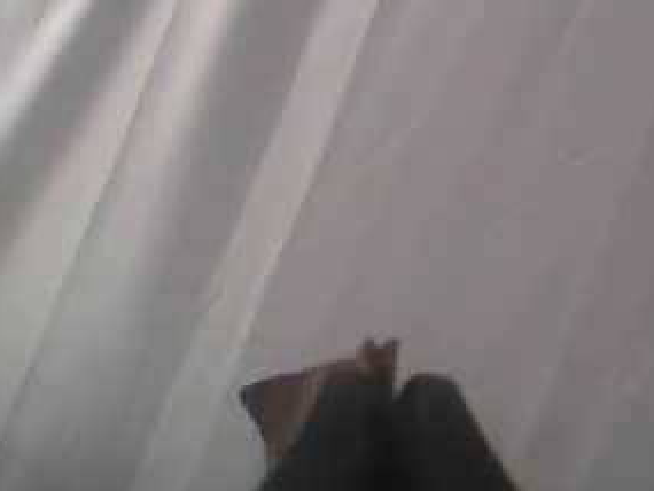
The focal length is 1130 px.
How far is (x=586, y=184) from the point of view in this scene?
75.4 cm

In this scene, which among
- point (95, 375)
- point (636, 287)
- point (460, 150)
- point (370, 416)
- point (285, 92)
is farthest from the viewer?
point (95, 375)

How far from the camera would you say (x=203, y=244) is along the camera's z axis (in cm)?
103.4

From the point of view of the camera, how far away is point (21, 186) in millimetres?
1232

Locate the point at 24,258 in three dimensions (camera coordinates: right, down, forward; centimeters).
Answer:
(-31.9, 1.2, 122.5)

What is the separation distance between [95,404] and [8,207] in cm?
25.9

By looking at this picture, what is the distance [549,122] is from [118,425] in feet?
1.77

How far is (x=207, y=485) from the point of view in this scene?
3.301ft

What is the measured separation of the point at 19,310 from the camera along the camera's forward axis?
122.8cm

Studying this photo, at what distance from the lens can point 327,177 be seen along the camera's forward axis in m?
0.93

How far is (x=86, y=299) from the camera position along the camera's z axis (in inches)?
45.23

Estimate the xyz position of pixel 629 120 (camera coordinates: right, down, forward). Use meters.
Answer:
(0.200, -0.082, 0.734)

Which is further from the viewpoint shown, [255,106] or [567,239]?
[255,106]

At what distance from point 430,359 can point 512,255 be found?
0.345ft

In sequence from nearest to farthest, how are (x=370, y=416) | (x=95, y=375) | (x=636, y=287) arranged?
(x=370, y=416) < (x=636, y=287) < (x=95, y=375)

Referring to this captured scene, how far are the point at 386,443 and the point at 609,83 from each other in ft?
2.25

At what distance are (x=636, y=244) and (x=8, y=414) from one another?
753 millimetres

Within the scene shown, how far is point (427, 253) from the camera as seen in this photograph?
851 mm

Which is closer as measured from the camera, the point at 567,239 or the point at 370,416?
the point at 370,416

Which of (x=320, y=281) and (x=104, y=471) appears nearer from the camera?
(x=320, y=281)

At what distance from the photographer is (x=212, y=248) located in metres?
1.03

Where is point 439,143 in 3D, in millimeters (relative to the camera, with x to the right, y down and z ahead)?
(85, -77, 849)

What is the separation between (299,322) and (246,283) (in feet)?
0.24
